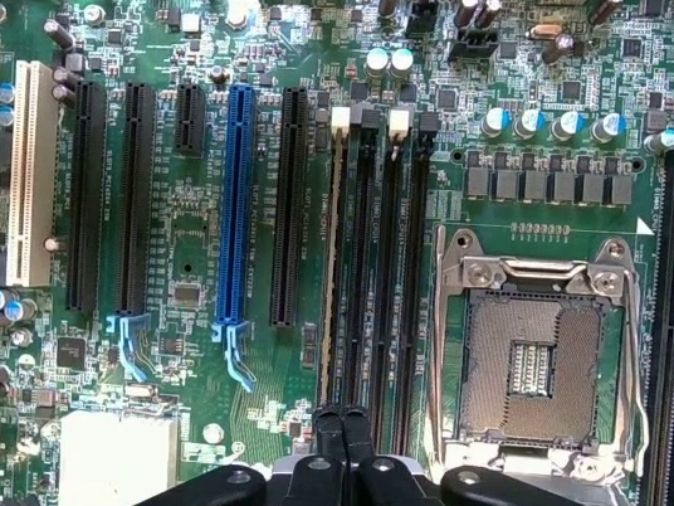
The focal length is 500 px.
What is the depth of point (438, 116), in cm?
17.3
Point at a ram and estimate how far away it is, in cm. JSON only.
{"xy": [336, 268], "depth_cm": 19.1}
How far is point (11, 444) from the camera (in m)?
0.21
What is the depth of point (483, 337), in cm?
18.8
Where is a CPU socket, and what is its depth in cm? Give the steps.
Location: (535, 344)
Edges: (536, 473), (545, 259)
Size in the image = sqrt((545 - 536)^2 + (473 - 259)^2) = 214 px
True size: about 8.1 cm
Depth = focal length * true size / size in the image = 500 * 8.1 / 214 = 18.9 cm
